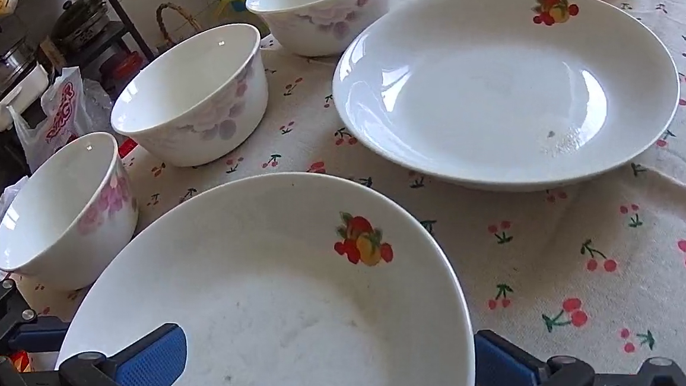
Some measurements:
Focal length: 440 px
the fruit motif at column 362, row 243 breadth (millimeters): 17
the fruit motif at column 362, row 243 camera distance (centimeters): 17.7
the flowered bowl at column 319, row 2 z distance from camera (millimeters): 250
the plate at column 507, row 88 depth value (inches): 9.0
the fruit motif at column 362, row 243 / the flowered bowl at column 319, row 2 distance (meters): 0.165
